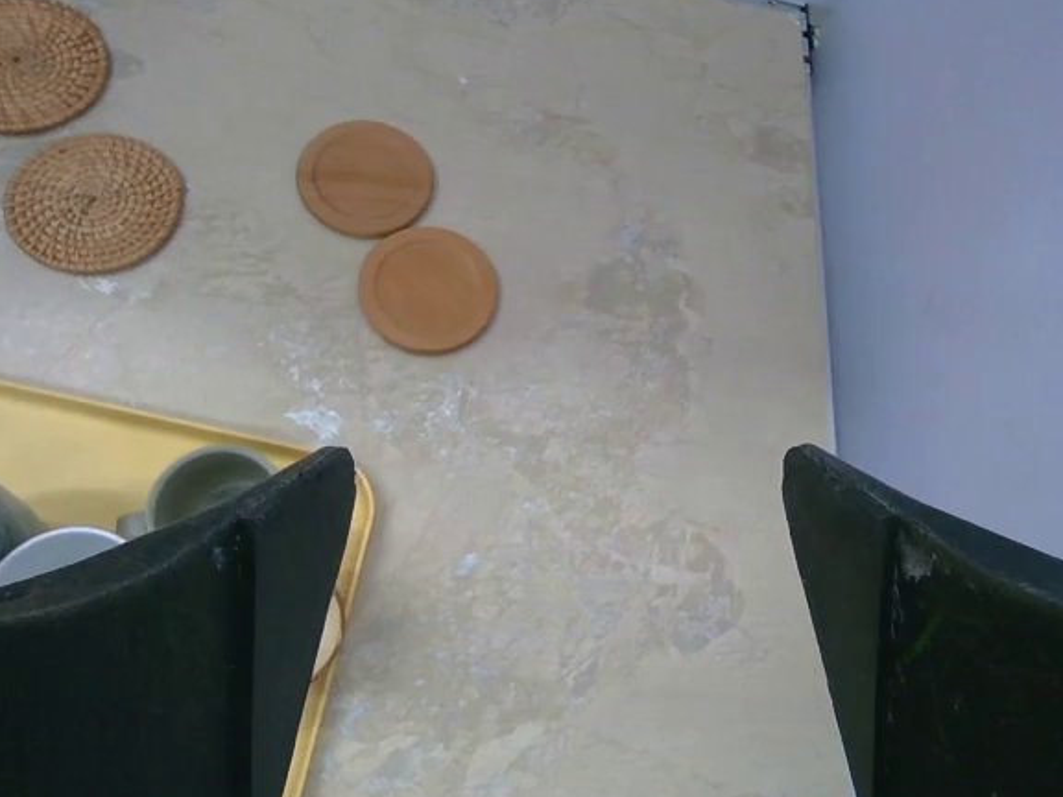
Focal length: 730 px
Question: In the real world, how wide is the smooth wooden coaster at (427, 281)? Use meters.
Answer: About 0.090 meters.

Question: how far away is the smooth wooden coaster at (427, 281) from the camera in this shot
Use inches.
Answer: The depth is 18.9 inches.

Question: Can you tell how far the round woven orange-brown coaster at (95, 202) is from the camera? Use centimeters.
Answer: Around 44.7 centimeters.

